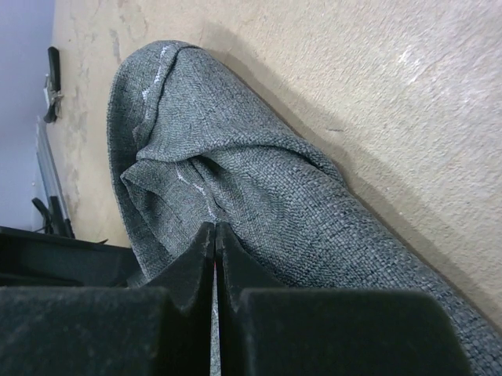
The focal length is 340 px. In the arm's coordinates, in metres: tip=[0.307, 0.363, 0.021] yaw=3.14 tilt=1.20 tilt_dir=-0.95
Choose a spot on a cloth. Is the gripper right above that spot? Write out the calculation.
Cloth: at (213, 164)
Where the gripper would land: (234, 226)
Offset right in the image ≈ 0.007 m, after correcting for the viewing angle (in raw pixels, the point is left of the landing spot)
Offset up in the image ≈ 0.027 m
Image right, in the arm's axes = (cos(yaw), sin(yaw)) = (cos(3.14), sin(3.14)) = (-1.000, 0.002)
Image up, in the arm's axes = (-sin(yaw), cos(yaw)) = (-0.002, -1.000)
Move = offset right · image right + offset up · image up = 0.007 · (-1.000, 0.002) + 0.027 · (-0.002, -1.000) = (-0.007, -0.027) m
Target = tip + move = (0.307, 0.363) + (-0.007, -0.027) = (0.300, 0.336) m
Distance to move = √((-0.007)² + (-0.027)²) = 0.028 m
Lined up (within 0.02 m)? 0.028 ≥ 0.02, so no
